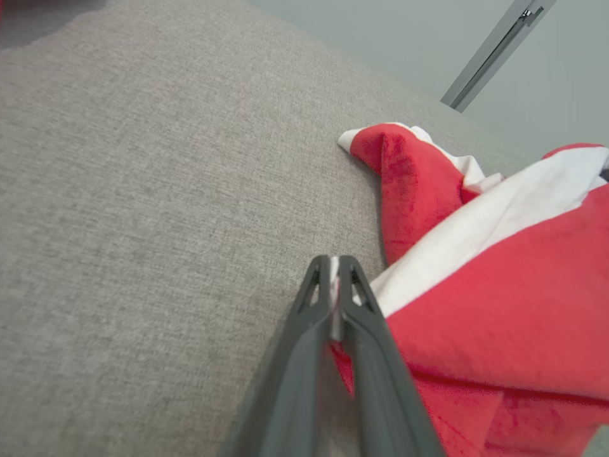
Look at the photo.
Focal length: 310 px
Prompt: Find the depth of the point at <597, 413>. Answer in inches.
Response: 4.0 in

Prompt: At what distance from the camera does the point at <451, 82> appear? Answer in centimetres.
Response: 62.0 cm

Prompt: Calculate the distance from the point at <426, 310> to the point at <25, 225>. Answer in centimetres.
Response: 13.2 cm

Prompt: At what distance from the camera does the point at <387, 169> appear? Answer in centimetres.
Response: 16.5 cm

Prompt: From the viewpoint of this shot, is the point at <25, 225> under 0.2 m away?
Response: yes

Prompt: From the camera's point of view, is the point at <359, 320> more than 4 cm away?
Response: yes

